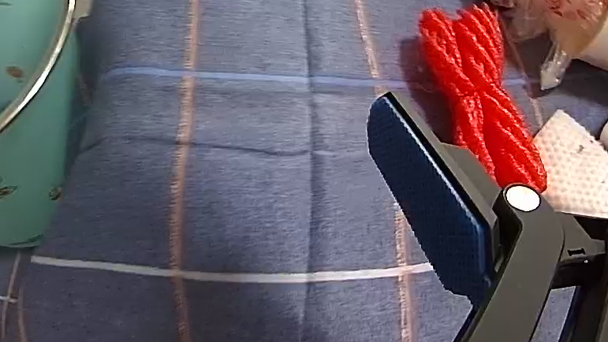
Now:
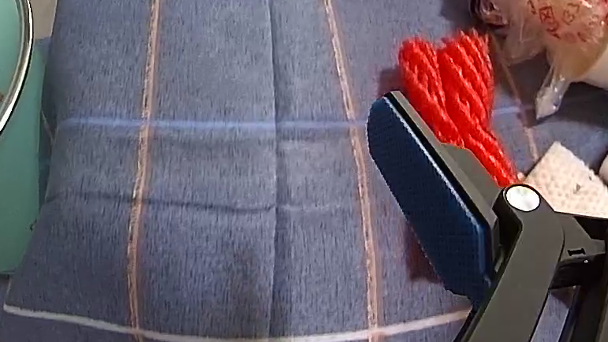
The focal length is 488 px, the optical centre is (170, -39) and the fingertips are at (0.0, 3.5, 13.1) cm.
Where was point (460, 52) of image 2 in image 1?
[472, 23]
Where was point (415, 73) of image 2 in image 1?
[434, 38]
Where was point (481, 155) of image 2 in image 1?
[494, 112]
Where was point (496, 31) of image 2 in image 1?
[503, 13]
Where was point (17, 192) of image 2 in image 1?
[43, 159]
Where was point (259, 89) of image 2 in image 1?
[293, 49]
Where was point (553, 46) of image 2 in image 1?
[555, 24]
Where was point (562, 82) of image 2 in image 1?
[564, 57]
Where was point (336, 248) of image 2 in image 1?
[367, 190]
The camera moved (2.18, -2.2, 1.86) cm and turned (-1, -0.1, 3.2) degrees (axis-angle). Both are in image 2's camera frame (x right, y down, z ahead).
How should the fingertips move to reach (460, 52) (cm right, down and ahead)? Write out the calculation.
Same point in image 1: (472, 23)
Lens distortion: too large to triangulate
Depth by eye ≈ 18.1 cm
Right of the camera ≈ 12.5 cm
Down from the camera ≈ 3.9 cm
Offset = (right, down, depth) − fingertips = (12.5, 3.9, 18.1) − (0.0, 3.5, 13.1) = (12.5, 0.4, 5.0) cm
Between the fingers? no
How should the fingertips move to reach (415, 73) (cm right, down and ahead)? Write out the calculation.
Same point in image 1: (434, 38)
Lens distortion: too large to triangulate
Depth by eye ≈ 18.4 cm
Right of the camera ≈ 10.4 cm
Down from the camera ≈ 4.8 cm
Offset = (right, down, depth) − fingertips = (10.4, 4.8, 18.4) − (0.0, 3.5, 13.1) = (10.4, 1.3, 5.3) cm
Between the fingers? no
